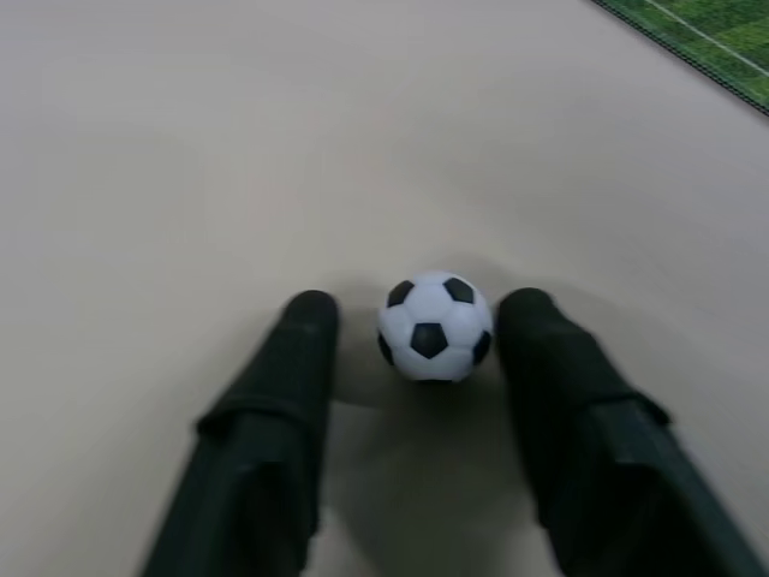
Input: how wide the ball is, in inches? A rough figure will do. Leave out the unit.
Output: 1
